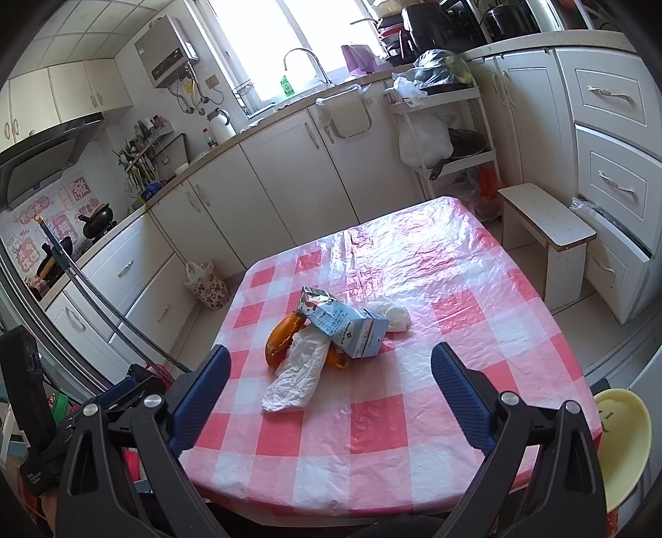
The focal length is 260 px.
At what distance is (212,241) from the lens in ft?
4.540

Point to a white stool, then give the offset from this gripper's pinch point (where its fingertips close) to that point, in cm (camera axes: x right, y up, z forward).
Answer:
(546,232), offset (56.0, 15.4, 34.8)

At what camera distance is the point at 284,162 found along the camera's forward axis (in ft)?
3.660

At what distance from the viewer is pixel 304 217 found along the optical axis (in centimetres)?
129.3

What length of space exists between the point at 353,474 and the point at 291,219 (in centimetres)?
124.6

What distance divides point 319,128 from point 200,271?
99.3 centimetres

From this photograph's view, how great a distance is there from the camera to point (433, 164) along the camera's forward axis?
842 mm

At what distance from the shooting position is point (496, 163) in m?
0.833

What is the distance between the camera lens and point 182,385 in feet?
0.255

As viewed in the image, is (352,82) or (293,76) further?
(293,76)

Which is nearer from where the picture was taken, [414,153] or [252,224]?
[414,153]

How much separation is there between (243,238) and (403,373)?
1306mm

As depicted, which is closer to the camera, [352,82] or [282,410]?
[282,410]

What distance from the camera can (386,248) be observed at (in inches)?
17.05

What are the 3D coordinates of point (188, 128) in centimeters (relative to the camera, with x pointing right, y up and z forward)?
(-102.6, 106.9, 139.3)

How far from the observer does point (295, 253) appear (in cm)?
56.1

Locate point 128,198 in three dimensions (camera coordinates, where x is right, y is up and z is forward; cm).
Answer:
(-162.0, 63.7, 149.2)

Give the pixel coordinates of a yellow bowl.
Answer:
(621, 443)

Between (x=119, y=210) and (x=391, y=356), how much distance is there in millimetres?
2134
